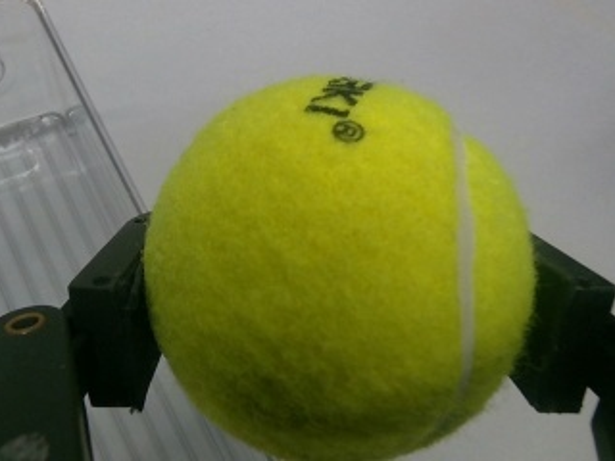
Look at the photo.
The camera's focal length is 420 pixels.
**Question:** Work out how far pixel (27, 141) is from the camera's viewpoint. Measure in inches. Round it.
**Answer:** 8 in.

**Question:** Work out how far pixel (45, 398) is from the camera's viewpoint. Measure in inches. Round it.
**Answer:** 2 in.

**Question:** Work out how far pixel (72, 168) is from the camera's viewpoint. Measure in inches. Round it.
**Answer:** 8 in.

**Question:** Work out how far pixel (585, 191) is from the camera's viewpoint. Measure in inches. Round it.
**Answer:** 13 in.

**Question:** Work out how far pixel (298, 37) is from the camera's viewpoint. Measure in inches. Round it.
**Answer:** 11 in.

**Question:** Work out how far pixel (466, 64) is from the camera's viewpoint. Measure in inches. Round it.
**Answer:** 13 in.

